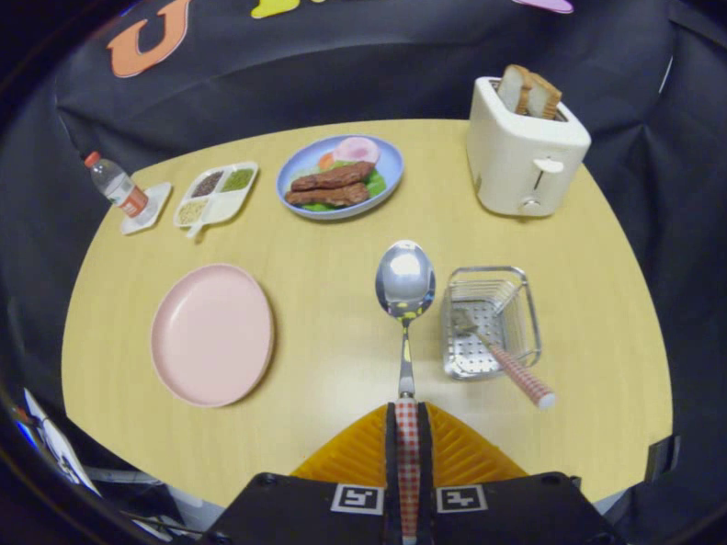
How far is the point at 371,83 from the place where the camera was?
57.4 centimetres

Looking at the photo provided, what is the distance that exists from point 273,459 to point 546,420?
1.018ft

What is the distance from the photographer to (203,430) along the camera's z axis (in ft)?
0.950

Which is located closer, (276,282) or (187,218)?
(276,282)

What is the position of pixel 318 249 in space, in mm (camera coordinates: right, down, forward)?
(-64, -37, 412)

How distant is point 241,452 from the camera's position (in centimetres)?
26.9

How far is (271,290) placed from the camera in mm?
387

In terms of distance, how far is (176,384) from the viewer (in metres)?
0.313

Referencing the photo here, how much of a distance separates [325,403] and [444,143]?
1.745ft

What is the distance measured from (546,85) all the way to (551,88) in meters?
0.010

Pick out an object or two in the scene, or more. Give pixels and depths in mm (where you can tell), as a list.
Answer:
- small bottle [116, 185]
- divided condiment tray [216, 194]: 485 mm
- wire cutlery holder [490, 322]
- fork [505, 357]
- pink plate [212, 334]: 354 mm
- white toaster [524, 151]: 278 mm

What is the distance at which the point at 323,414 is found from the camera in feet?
0.943

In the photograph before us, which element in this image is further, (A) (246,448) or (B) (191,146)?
(B) (191,146)

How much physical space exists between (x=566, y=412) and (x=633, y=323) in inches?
6.84

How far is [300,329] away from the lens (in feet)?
1.147

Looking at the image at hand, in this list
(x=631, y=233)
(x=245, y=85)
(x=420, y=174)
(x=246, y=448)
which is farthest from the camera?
(x=631, y=233)

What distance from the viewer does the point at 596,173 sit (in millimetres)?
651

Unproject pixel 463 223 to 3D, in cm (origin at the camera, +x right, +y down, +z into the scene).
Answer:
(14.0, -8.1, 39.9)
